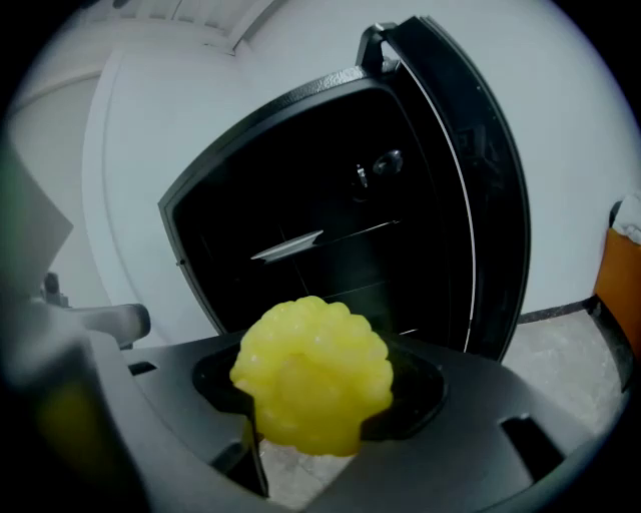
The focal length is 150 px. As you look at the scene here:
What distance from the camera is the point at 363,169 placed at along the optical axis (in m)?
0.17

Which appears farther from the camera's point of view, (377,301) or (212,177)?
(377,301)

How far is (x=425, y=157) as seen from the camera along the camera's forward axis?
0.10m

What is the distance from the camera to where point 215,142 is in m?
0.13

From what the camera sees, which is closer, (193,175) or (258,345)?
(258,345)

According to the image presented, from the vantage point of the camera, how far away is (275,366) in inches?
2.57

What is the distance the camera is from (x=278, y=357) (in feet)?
0.22

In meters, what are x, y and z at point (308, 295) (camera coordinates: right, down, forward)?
(-0.044, 0.141, 0.504)

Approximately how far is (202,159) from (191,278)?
170mm

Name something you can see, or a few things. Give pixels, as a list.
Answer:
- yellow corn cob (312, 376)
- white plate (285, 245)
- fridge door (471, 201)

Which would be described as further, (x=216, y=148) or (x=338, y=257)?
(x=338, y=257)

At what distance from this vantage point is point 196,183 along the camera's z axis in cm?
15.2

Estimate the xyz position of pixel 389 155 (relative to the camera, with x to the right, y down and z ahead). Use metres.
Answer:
(0.073, -0.107, 0.140)

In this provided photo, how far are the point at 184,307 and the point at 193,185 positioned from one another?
0.47 meters

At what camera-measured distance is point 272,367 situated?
64mm

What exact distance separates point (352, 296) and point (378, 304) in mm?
89

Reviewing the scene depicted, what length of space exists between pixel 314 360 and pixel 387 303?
44.5 centimetres

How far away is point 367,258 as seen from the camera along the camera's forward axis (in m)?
0.43
